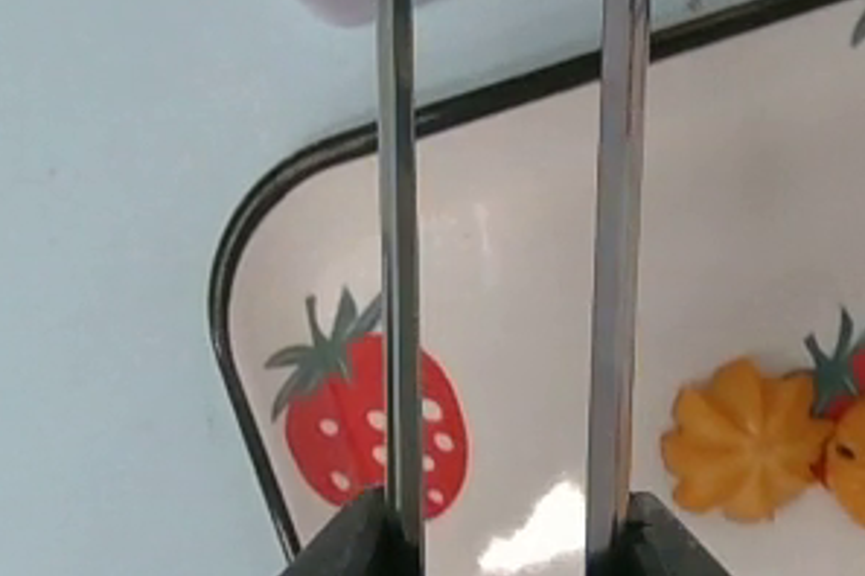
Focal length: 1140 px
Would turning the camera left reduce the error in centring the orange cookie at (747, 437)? No
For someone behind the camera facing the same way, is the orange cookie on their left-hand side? No
